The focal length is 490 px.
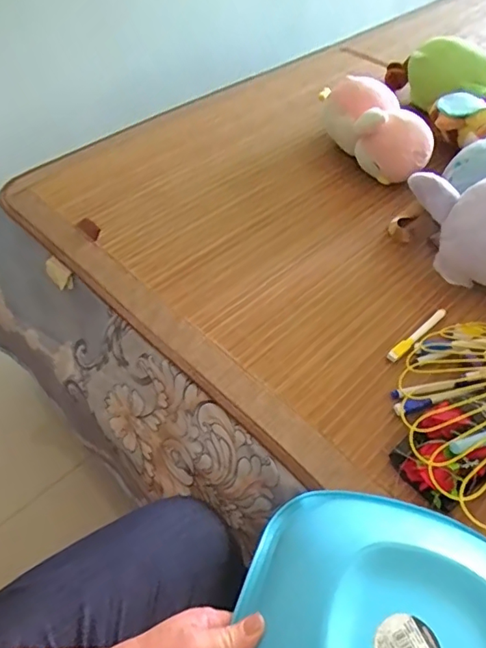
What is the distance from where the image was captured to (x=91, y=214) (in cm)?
77.8

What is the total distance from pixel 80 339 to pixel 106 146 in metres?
0.410

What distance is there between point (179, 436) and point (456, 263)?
0.425 metres

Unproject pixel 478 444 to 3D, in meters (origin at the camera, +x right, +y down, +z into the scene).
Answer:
(0.224, 0.115, 0.467)

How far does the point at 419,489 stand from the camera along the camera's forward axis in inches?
19.33

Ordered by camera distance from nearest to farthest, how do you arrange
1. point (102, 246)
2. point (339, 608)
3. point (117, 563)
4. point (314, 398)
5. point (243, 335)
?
point (339, 608), point (117, 563), point (314, 398), point (243, 335), point (102, 246)

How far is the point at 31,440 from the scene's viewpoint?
144.8cm

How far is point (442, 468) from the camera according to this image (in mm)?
474

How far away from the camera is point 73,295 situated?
28.37 inches

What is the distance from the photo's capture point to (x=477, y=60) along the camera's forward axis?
2.997ft

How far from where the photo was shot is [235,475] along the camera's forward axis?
0.549 metres

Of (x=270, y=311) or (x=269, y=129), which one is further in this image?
(x=269, y=129)

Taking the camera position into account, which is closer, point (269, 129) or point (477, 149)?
point (477, 149)

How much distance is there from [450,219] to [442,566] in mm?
457

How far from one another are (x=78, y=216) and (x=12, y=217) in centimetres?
11.7

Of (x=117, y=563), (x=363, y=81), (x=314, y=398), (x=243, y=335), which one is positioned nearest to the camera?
(x=117, y=563)

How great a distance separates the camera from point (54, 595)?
395mm

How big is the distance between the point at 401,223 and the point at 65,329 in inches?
20.93

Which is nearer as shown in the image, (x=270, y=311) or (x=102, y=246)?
(x=270, y=311)

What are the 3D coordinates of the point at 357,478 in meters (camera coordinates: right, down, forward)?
(0.117, 0.158, 0.501)

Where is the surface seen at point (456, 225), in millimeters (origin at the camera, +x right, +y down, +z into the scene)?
(279, -129, 641)

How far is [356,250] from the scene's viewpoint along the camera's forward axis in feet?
2.387

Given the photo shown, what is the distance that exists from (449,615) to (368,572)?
2.31 inches
